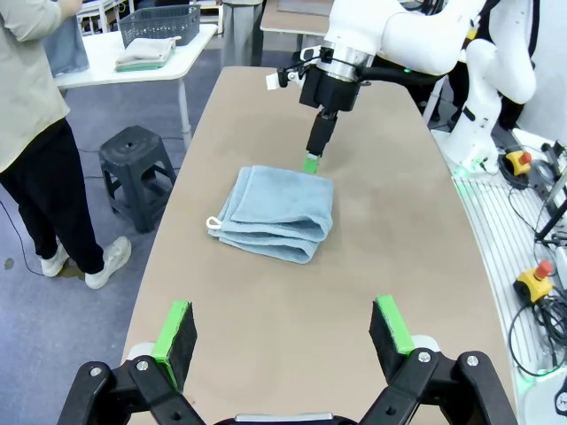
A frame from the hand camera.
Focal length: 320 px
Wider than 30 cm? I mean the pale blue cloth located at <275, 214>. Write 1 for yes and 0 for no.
0
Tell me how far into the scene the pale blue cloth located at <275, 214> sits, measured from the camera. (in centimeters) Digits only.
55.6
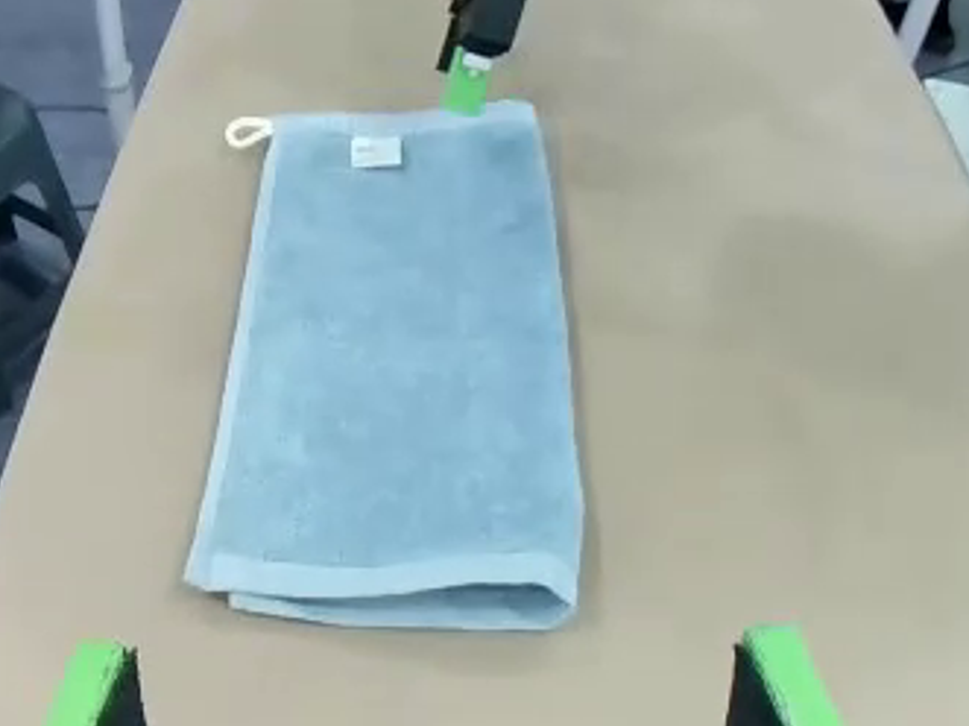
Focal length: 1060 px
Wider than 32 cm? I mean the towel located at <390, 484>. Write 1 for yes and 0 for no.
0
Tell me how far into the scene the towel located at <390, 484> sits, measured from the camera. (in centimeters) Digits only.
50.6
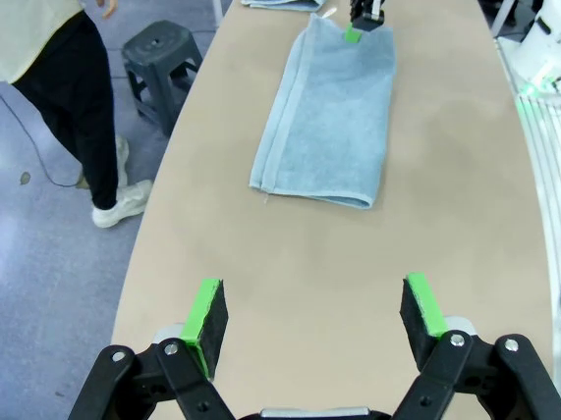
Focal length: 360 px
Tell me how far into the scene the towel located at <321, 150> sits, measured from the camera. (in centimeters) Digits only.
51.4
